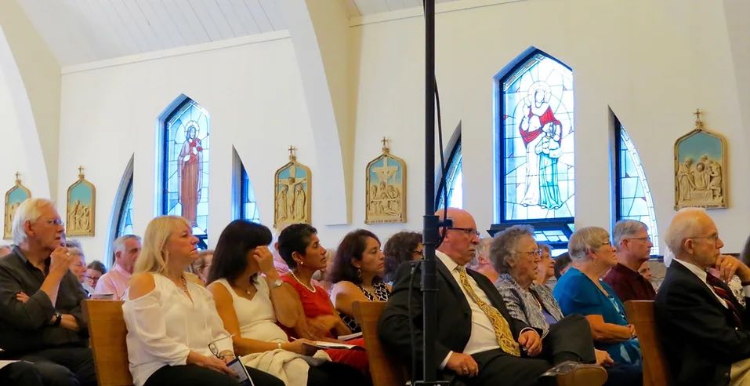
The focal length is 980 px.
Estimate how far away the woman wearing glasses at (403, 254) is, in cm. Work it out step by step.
Endpoints: (384, 265), (421, 234)
Physical size: about 33.1 cm
Size in pixels = sqrt((421 - 384)^2 + (265 - 234)^2) = 48 px
Depth = focal length * physical size / size in pixels = 980 * 33.1 / 48 = 675.8 cm
